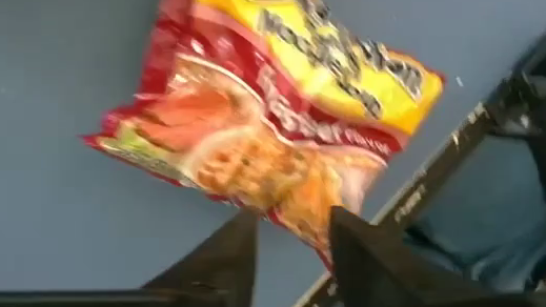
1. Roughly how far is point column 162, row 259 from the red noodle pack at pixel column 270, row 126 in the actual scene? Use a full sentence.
The direct distance between point column 162, row 259 and the red noodle pack at pixel column 270, row 126 works out to 0.103 m.
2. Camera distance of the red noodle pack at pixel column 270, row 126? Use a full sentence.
The range from the camera to the red noodle pack at pixel column 270, row 126 is 0.125 m.
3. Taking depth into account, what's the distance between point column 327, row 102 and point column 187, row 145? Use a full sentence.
The distance separating point column 327, row 102 and point column 187, row 145 is roughly 0.054 m.
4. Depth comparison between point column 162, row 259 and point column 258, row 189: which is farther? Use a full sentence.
For point column 162, row 259 versus point column 258, row 189, the deeper object is point column 162, row 259.
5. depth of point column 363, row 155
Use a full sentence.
The camera is separated from point column 363, row 155 by 0.139 m.
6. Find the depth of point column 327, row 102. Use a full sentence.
The camera depth at point column 327, row 102 is 0.130 m.
